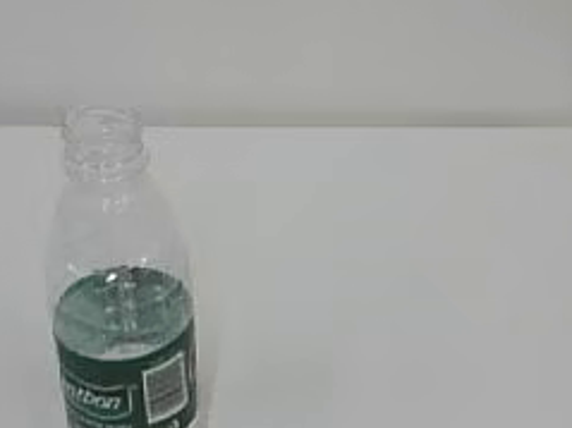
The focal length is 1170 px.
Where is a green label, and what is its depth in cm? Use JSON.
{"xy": [128, 405], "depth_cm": 48.5}
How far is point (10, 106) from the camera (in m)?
0.78
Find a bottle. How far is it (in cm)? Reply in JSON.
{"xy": [118, 266], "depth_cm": 45.9}
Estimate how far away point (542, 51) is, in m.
0.75
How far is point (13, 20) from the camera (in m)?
0.74
